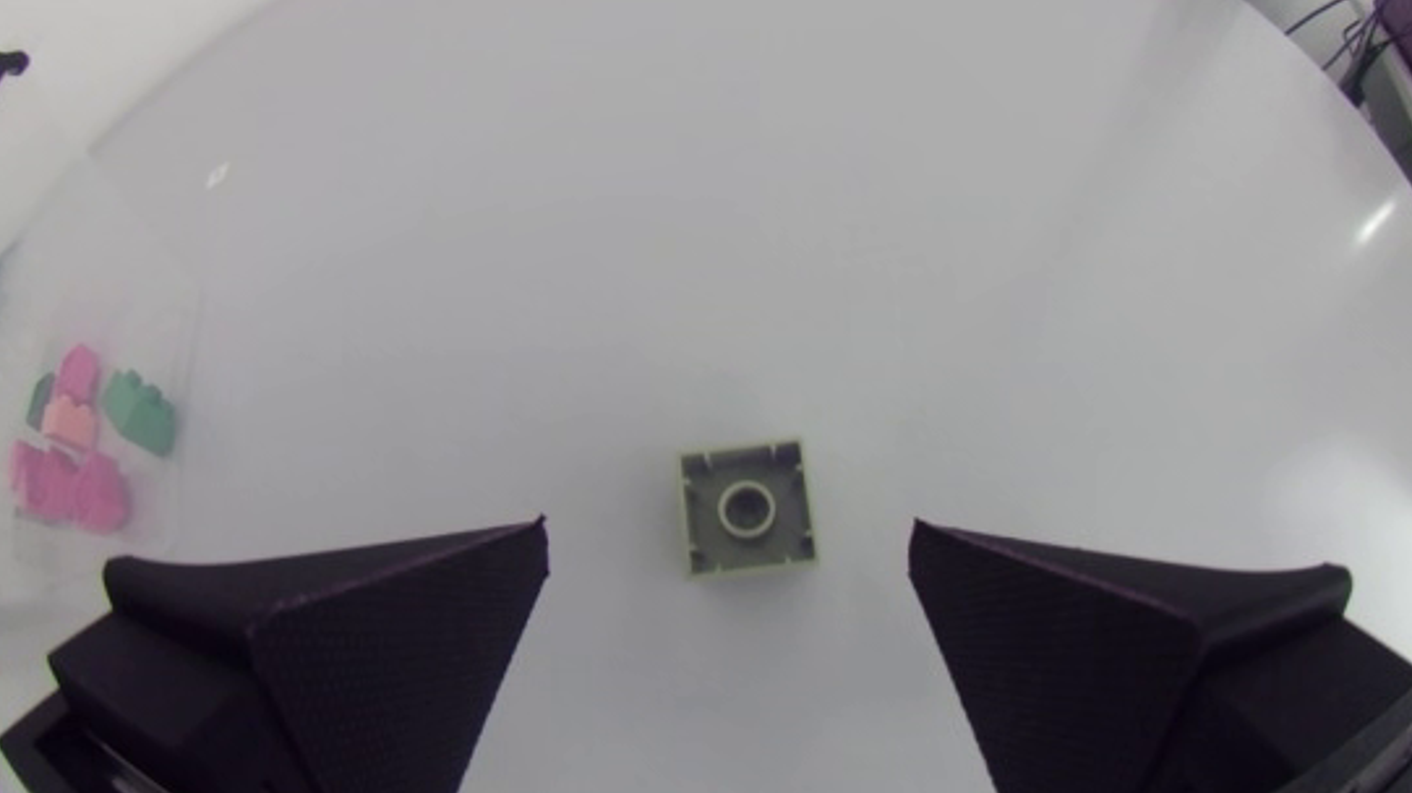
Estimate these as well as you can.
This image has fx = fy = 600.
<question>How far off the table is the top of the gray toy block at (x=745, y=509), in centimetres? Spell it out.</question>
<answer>two centimetres</answer>
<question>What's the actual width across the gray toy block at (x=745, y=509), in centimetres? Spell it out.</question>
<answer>three centimetres</answer>
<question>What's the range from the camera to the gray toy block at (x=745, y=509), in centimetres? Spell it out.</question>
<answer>fourteen centimetres</answer>
